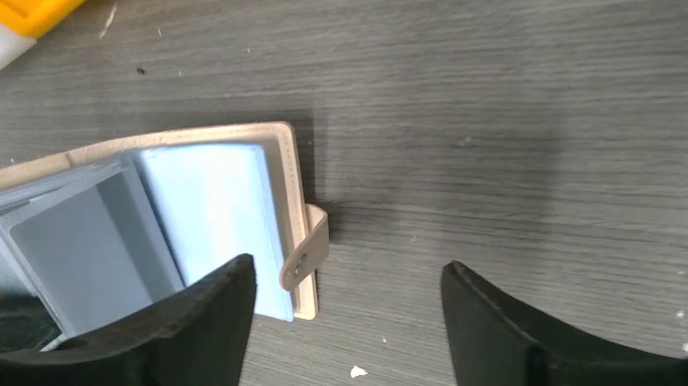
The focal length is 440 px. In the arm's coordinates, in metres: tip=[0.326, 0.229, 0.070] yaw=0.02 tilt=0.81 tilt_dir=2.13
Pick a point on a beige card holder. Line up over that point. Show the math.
Beige card holder: pixel (302, 218)
Where the gripper would land: (406, 236)
Gap right in the picture ~ -0.045 m
Gap up in the picture ~ 0.006 m
Picture right, in the arm's axes = (cos(yaw), sin(yaw)) = (cos(0.02), sin(0.02)) = (1.000, 0.020)
Picture up, in the arm's axes = (-sin(yaw), cos(yaw)) = (-0.020, 1.000)
Move = gap right * picture right + gap up * picture up = -0.045 * (1.000, 0.020) + 0.006 * (-0.020, 1.000) = (-0.045, 0.005) m
Goal = tip + move = (0.326, 0.229) + (-0.045, 0.005) = (0.281, 0.234) m
Length of the move = sqrt((-0.045)**2 + 0.005**2) = 0.045 m
Already lined up (within 0.02 m)? 0.045 >= 0.02, so no
